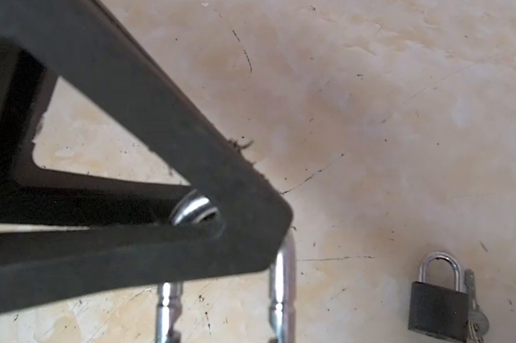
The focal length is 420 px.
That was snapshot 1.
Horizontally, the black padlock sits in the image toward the right.
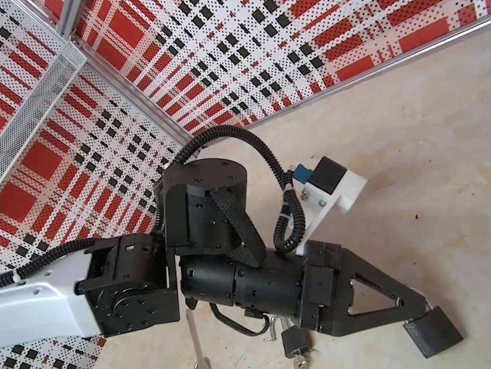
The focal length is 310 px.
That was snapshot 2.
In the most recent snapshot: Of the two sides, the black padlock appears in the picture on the right.
